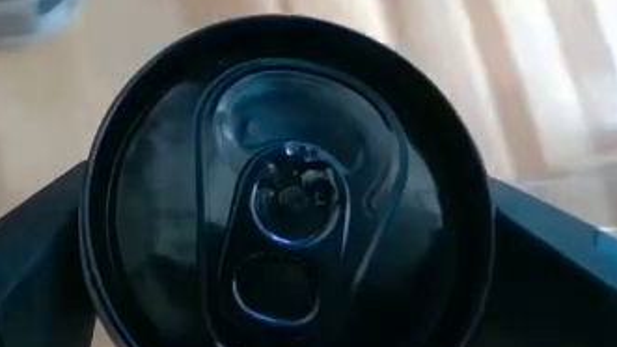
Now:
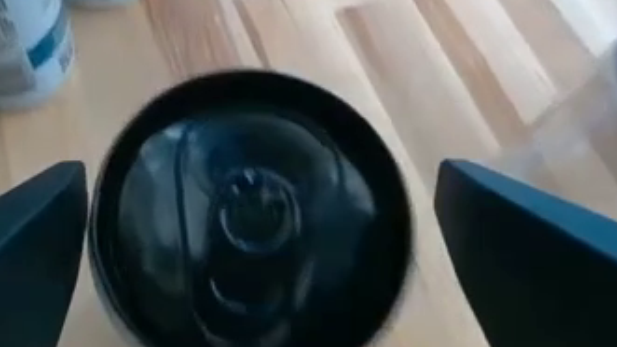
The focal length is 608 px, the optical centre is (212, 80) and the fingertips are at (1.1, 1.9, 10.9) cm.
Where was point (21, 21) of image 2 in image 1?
out of view
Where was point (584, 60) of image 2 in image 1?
[616, 95]
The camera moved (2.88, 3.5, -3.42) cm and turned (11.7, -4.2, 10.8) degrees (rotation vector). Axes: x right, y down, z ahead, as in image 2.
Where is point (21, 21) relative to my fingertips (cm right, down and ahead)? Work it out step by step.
Same point in image 1: out of view, so can't triangulate
Depth by eye ~ 21.6 cm
Right of the camera = (x - centre x) * depth / focal length = (21 - 212) * 21.6 / 608 = -6.8 cm
Down from the camera = (y - centre y) * depth / focal length = (21 - 80) * 21.6 / 608 = -2.1 cm
From the fingertips = (right, down, depth) - fingertips = (-6.8, -2.1, 21.6) - (1.1, 1.9, 10.9) = (-7.9, -4.0, 10.7) cm
Would closing now pinch that exact spot? no
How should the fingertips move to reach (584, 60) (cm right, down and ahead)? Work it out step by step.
Same point in image 1: (616, 95)
Lens distortion: small
With the camera's turn undone = (616, 95) rotated by (-11.7, 4.2, -10.8) degrees = (697, 138)
Parallax in x = 697 - 584 = 113 px
Pixels from centre = 697 - 212 = 485 px
Depth = (focal length * move right - pixels from centre * move ahead) / parallax = (608 * 2.88 - 485 * (-3.42)) / 113 = (1751.04 - (-1658.7)) / 113 = 3409.74 / 113 = 30.2 cm
Right of the camera ~ 18.7 cm
Down from the camera ~ -1.0 cm
From the fingertips = (right, down, depth) - fingertips = (18.7, -1.0, 30.2) - (1.1, 1.9, 10.9) = (17.6, -2.9, 19.3) cm
Would closing now pinch that exact spot? no
